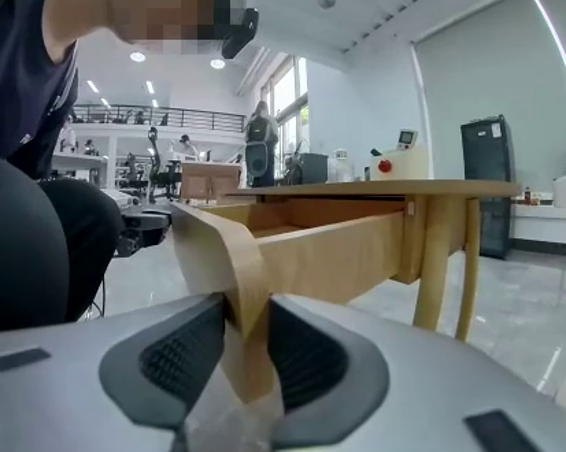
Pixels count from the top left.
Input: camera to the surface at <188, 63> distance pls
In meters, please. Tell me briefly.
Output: About 5.70 metres.
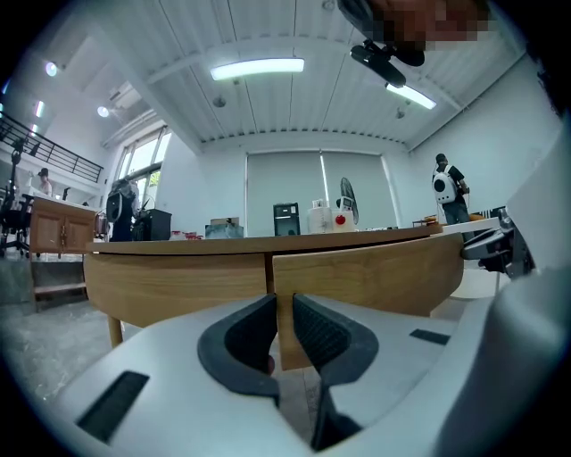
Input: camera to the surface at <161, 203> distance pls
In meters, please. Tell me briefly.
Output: About 2.63 metres.
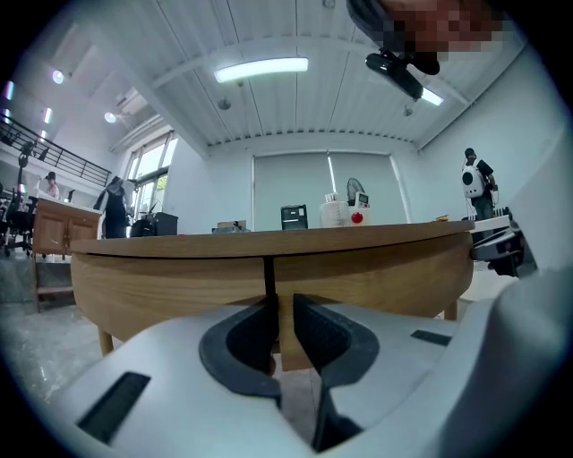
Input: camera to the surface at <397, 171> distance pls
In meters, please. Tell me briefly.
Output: About 2.79 metres.
